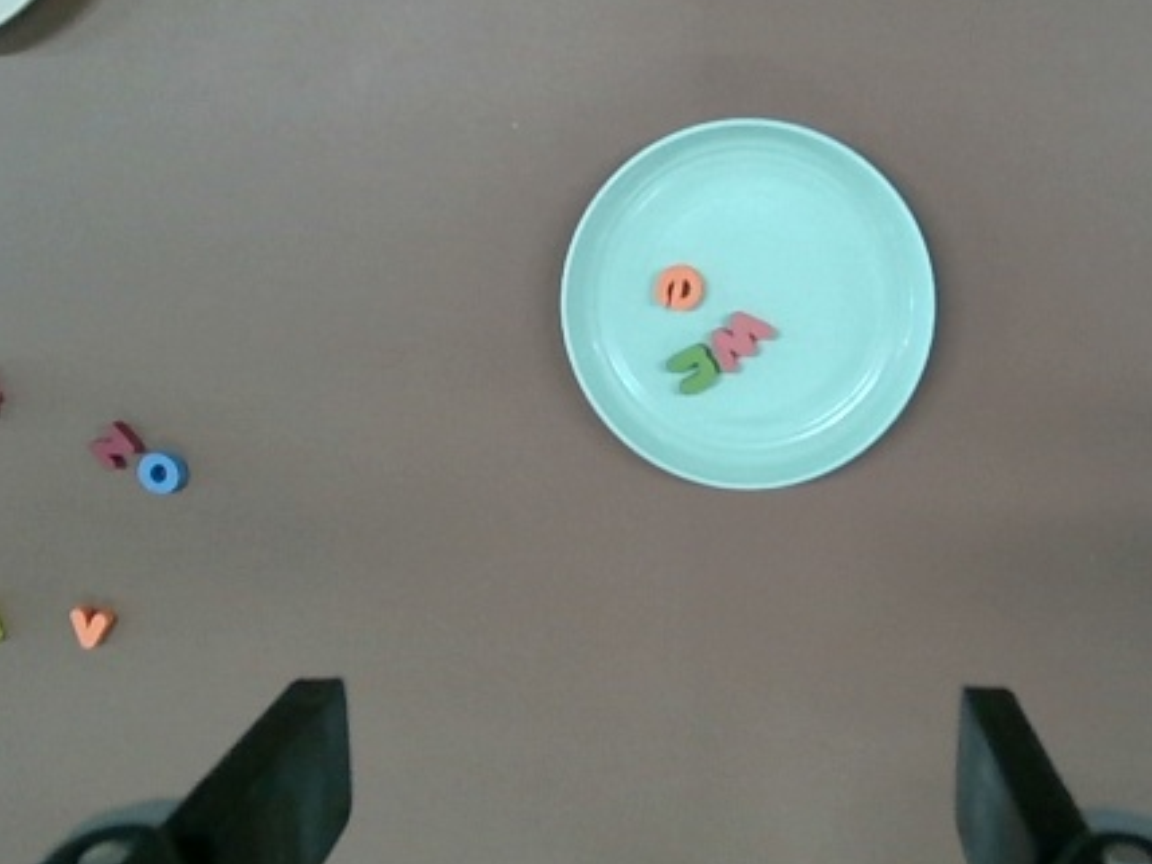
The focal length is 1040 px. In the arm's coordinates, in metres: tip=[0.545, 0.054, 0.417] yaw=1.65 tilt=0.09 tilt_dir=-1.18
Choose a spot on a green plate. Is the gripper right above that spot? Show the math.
Green plate: pixel (812, 221)
Spot straight below the gripper: (767, 333)
Gap right in the picture ~ 0.025 m
Gap up in the picture ~ 0.061 m
Picture right, in the arm's axes = (cos(yaw), sin(yaw)) = (cos(1.65), sin(1.65)) = (-0.079, 0.997)
Picture up, in the arm's axes = (-sin(yaw), cos(yaw)) = (-0.997, -0.079)
Move = gap right * picture right + gap up * picture up = 0.025 * (-0.079, 0.997) + 0.061 * (-0.997, -0.079) = (-0.063, 0.020) m
Target = tip + move = (0.545, 0.054) + (-0.063, 0.020) = (0.482, 0.074) m
Length of the move = sqrt((-0.063)**2 + 0.020**2) = 0.066 m
Lined up (within 0.02 m)? 0.066 >= 0.02, so no
